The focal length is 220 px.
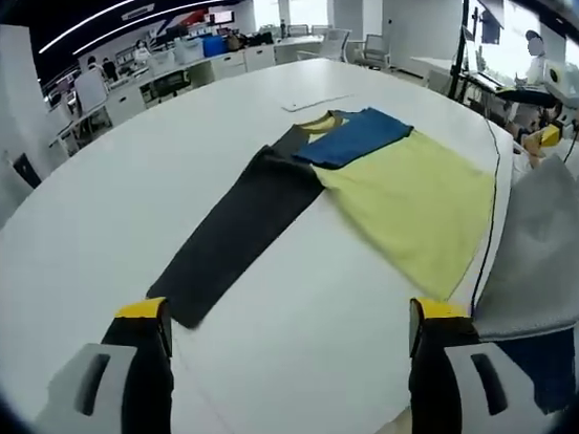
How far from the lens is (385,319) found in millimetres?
209

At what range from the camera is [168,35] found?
3.52 metres

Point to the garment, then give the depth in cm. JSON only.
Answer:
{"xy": [363, 189], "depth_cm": 33.8}

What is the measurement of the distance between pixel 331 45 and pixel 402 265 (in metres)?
2.58

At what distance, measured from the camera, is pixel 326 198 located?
33.3cm

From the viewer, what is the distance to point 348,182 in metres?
0.35

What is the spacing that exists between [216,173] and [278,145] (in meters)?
0.14

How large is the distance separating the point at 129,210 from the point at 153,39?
6693mm

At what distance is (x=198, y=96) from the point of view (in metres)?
0.75

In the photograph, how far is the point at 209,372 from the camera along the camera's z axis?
18.0cm

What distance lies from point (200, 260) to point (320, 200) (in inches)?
7.56

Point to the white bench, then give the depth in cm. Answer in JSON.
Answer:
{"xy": [101, 236], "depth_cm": 30.6}

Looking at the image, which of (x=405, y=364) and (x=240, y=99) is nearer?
(x=405, y=364)

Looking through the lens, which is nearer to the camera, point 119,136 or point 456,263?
point 456,263

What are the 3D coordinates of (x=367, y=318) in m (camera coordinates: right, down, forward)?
(0.085, 0.111, 0.213)

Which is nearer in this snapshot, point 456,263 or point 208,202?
point 456,263

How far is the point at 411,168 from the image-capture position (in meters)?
0.37

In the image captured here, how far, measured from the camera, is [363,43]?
274.1cm

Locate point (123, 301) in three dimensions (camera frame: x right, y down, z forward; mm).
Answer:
(-231, 121, 228)
